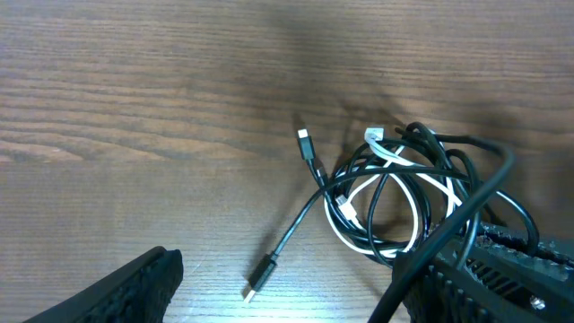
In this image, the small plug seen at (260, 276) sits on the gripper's left.
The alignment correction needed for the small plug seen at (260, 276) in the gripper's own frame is 3 cm left and 13 cm down.
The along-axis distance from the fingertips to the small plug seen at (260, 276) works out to 12 cm.
